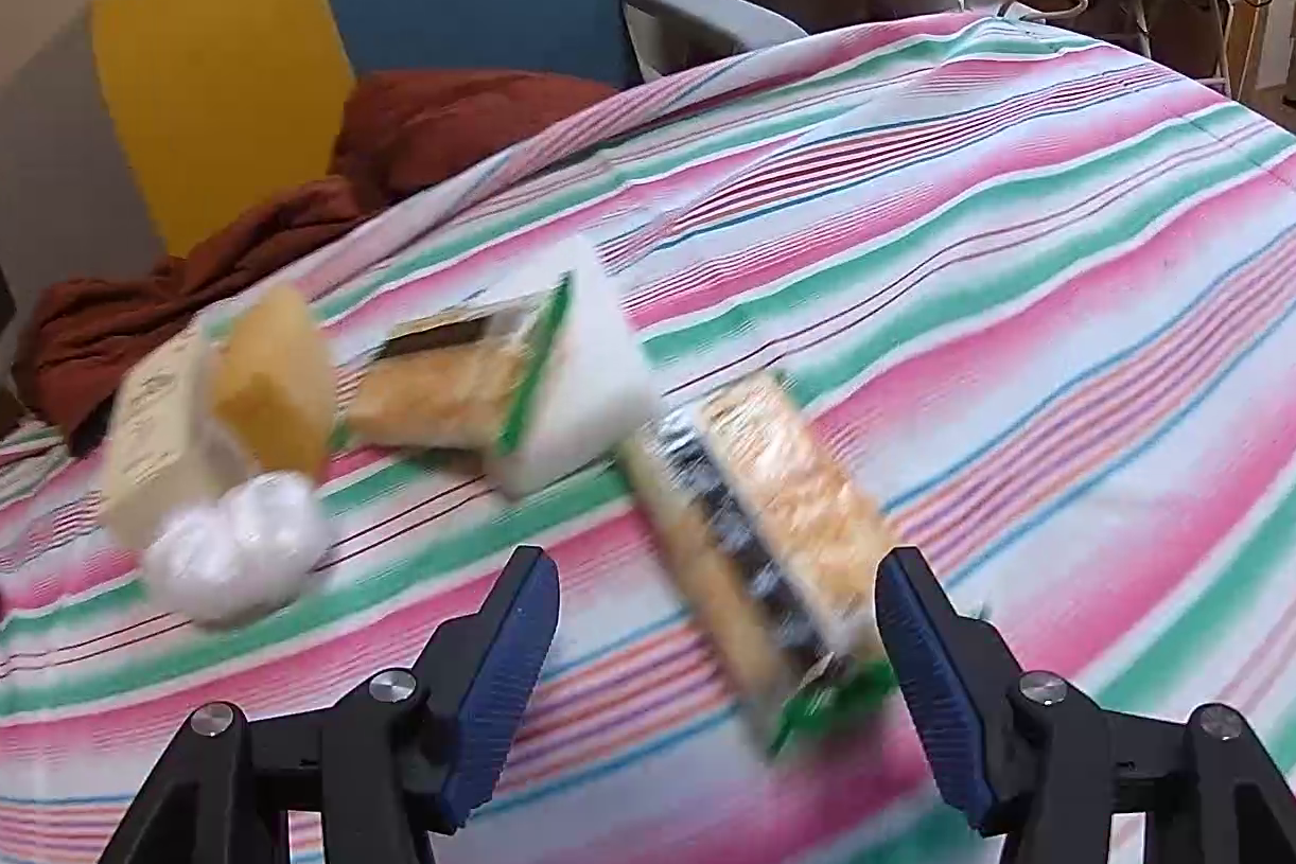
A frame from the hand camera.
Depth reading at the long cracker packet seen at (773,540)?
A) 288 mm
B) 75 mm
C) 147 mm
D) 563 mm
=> C
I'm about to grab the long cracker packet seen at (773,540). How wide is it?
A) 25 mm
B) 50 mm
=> B
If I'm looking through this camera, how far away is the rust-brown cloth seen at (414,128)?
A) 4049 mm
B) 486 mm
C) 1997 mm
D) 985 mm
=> B
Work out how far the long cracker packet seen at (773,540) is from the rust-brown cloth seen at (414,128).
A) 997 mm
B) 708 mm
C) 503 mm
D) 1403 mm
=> C
